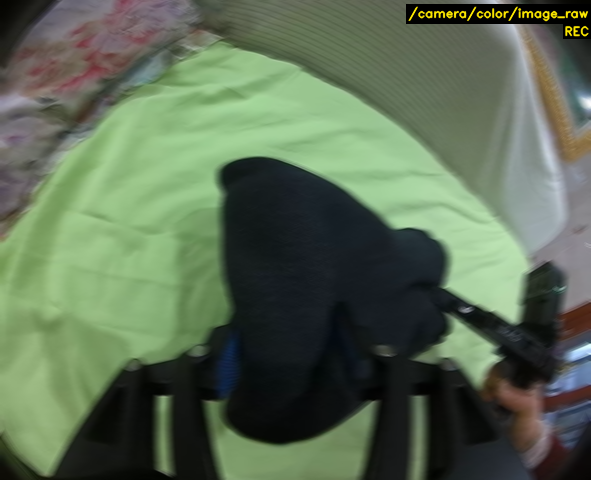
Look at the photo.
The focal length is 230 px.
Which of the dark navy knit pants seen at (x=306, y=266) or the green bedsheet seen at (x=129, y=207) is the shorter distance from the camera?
dark navy knit pants

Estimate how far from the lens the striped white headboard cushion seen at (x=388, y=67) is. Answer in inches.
9.9

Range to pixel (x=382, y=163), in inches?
12.0

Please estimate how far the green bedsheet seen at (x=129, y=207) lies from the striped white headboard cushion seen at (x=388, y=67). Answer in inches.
15.8

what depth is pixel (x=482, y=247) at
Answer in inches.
15.5

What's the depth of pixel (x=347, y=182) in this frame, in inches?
10.9

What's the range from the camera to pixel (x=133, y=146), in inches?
6.8

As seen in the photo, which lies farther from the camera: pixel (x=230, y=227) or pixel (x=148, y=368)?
pixel (x=230, y=227)

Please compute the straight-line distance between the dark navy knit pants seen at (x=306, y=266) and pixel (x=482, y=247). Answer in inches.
21.0

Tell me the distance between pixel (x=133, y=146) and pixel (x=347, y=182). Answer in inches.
10.1

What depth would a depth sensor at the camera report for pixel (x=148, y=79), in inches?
8.1

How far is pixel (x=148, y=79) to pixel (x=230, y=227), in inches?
11.9

